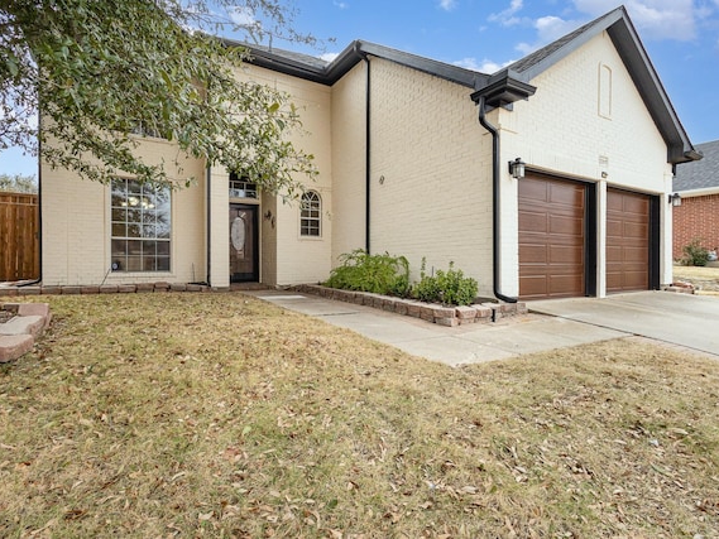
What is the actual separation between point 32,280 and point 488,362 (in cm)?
946

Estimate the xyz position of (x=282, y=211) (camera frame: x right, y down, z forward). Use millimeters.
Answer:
(-1874, -1414, 9441)

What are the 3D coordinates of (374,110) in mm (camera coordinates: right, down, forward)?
(345, -3595, 8758)

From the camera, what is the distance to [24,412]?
7.44ft

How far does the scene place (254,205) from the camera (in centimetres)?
1011

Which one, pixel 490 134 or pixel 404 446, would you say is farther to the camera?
pixel 490 134

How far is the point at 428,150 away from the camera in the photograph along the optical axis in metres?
7.27

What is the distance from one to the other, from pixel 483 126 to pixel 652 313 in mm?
3897

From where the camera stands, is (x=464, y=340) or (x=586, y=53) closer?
(x=464, y=340)

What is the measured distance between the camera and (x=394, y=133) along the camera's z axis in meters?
8.16

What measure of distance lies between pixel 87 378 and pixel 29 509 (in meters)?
1.33

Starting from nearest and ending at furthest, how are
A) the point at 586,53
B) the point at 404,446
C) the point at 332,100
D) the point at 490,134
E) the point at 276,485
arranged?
the point at 276,485, the point at 404,446, the point at 490,134, the point at 586,53, the point at 332,100

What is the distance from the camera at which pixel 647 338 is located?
4.50 m

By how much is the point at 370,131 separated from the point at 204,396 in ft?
25.0

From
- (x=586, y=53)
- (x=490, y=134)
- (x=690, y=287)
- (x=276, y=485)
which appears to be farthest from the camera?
(x=690, y=287)

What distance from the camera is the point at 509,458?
201 centimetres

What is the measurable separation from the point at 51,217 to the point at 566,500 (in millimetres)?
9263

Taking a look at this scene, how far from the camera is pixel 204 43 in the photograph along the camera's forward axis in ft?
12.3

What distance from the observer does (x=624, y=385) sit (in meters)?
2.96

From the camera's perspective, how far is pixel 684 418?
2455 mm

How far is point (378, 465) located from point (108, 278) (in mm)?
8176

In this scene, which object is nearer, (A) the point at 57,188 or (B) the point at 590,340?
(B) the point at 590,340

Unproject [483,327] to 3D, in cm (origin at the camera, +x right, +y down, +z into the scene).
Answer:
(162, 76, 507)
